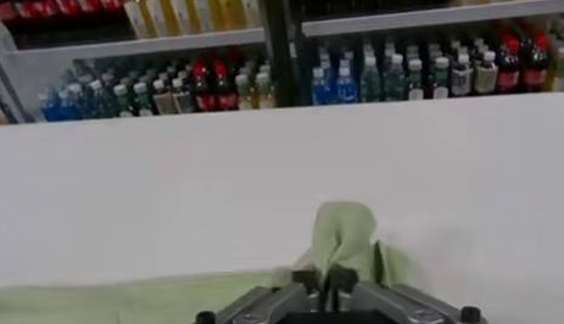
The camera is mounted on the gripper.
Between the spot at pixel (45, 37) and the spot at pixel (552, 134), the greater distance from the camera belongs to the spot at pixel (45, 37).
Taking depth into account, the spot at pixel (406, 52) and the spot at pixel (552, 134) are 0.95 m apart.
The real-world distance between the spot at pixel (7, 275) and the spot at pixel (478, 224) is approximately 0.42 m.
